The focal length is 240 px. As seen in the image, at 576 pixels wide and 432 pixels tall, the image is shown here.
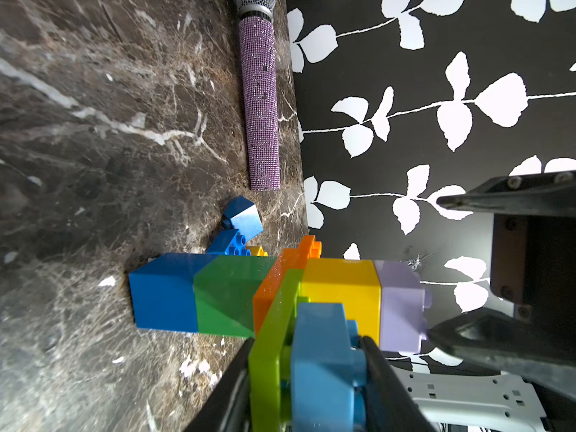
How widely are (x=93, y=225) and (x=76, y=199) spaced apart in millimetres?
14

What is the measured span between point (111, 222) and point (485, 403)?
1.516ft

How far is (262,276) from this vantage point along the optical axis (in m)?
0.133

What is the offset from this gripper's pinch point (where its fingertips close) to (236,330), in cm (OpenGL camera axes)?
(-3.4, -1.0, -3.8)

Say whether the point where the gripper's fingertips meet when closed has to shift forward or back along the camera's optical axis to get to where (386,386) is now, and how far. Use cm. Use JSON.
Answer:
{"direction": "back", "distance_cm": 2.9}

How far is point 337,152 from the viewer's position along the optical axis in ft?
2.098

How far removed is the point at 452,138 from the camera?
0.556 m

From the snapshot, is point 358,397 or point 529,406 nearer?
point 358,397

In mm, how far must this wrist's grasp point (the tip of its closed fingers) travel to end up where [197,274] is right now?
73

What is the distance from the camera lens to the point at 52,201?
11.4 centimetres

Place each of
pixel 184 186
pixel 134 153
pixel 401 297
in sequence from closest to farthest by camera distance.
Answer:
pixel 401 297 → pixel 134 153 → pixel 184 186

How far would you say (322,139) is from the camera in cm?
64.3

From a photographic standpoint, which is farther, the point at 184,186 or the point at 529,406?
the point at 529,406

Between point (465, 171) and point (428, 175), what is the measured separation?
0.084m

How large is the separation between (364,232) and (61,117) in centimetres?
63.6

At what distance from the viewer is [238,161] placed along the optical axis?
0.280 m

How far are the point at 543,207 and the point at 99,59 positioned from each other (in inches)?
8.94

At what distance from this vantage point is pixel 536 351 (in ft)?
0.314

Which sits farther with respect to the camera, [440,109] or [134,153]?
[440,109]

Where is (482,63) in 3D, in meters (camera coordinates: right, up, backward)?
(0.442, 0.325, -0.510)

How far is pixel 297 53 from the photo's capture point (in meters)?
0.618

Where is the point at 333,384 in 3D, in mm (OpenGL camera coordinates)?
(14, -45, -70)

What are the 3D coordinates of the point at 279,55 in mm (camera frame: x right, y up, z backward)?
(-15, 290, -460)

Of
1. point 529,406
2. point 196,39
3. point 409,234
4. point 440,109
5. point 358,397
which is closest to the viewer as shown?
point 358,397

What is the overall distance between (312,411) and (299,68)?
2.266 ft

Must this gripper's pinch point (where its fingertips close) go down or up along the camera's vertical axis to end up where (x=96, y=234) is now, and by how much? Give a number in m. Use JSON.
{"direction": "up", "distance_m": 0.039}

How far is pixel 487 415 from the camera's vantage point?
30.6 centimetres
